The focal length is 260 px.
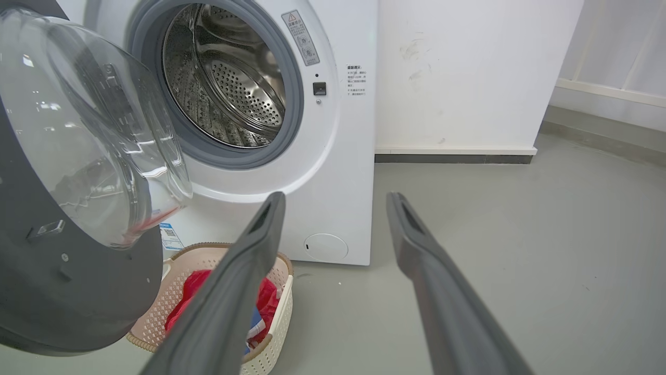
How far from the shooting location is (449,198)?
3.050 ft

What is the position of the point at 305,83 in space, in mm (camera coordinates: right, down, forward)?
(-43, -175, 442)

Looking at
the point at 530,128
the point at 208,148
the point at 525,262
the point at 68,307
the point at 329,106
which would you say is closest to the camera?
the point at 68,307

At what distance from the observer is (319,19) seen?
14.47 inches

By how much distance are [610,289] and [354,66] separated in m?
0.816

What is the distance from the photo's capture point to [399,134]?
1.074 metres

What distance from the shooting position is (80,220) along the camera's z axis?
214mm

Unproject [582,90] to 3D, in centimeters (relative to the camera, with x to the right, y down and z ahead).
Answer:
(126.7, -47.6, 123.1)

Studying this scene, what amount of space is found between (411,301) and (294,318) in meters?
0.284

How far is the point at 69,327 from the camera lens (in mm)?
192

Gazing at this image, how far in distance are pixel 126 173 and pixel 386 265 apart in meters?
0.625

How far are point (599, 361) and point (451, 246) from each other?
14.78 inches

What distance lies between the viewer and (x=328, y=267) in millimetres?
716

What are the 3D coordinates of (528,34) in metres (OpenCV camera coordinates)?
(0.655, -0.498, 0.818)

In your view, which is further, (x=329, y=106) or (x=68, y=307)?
(x=329, y=106)

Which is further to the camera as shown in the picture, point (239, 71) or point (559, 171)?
point (559, 171)

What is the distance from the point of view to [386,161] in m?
1.148

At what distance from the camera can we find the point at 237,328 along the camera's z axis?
0.217 ft

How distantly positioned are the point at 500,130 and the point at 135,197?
117.6cm

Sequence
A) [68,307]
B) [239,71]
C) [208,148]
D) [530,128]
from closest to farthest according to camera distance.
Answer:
1. [68,307]
2. [208,148]
3. [239,71]
4. [530,128]

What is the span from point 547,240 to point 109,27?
1159mm

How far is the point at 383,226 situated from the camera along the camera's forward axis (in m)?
0.834

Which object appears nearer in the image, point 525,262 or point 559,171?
point 525,262
